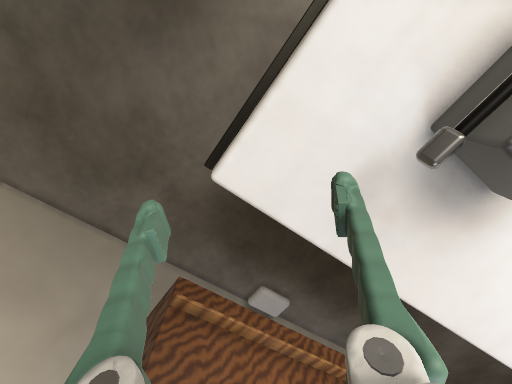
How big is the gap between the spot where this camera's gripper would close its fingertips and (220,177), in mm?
270

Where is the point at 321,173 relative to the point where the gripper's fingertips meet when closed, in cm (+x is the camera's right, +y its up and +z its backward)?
(13.2, 4.5, -26.3)

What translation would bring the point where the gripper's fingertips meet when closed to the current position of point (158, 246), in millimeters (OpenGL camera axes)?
(-55, -25, 33)

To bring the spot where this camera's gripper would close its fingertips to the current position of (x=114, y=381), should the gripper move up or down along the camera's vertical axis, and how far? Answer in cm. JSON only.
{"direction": "down", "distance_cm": 4.3}

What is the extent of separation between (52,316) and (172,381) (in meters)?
0.772

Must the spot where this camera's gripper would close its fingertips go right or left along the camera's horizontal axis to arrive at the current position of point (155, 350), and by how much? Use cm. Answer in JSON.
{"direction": "left", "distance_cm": 21.0}

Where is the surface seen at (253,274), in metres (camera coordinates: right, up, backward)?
(-0.016, -0.544, -1.513)

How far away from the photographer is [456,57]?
0.362 meters

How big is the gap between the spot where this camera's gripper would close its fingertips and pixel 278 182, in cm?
27.4

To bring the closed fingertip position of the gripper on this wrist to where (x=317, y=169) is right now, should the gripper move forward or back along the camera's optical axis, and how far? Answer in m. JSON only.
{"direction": "forward", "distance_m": 0.259}

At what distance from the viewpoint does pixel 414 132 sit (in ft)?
1.347

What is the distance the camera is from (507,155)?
295 mm

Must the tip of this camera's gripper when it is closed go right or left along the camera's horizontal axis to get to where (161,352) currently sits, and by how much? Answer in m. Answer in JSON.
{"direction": "left", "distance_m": 0.199}

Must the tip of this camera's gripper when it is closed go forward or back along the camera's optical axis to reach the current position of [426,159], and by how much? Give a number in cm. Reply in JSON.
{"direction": "forward", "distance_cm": 11.3}

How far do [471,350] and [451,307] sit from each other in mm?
2132

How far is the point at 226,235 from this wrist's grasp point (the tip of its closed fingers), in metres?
1.237

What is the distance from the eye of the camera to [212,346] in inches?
22.78

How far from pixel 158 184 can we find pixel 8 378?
84.4 centimetres

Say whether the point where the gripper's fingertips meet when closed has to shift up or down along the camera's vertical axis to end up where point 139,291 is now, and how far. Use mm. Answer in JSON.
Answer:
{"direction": "down", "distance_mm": 36}

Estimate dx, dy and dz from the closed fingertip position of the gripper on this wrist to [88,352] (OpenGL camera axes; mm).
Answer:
(-49, -43, 101)
